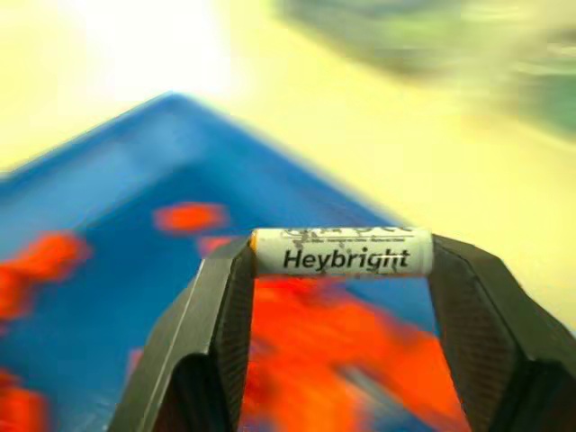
### Estimate the depth separation of the spot at pixel (311,364) relative to the spot at pixel (337,272). I need it in millimeters. Reply in plain English.
It's 54 millimetres deeper.

### What's nearer the camera in this picture, the spot at pixel (368,379) or the battery @ (342,253)? Reply in plain English.
the battery @ (342,253)

### Distance of the spot at pixel (342,247) from the lens (millimeters)? Reply in plain English.
About 89 millimetres from the camera.

### what is distance of the spot at pixel (343,377) to the camera
I need it in millimeters. Reply in plain English.
The camera is 141 millimetres from the spot at pixel (343,377).

### I need the actual distance from the battery @ (342,253) to the spot at pixel (336,387), not the on-screen one. I need it in millimeters. Reply in plain English.
The distance is about 77 millimetres.

### Depth reading at the spot at pixel (336,387) (millimeters)? Reply in plain English.
The camera is 139 millimetres from the spot at pixel (336,387).

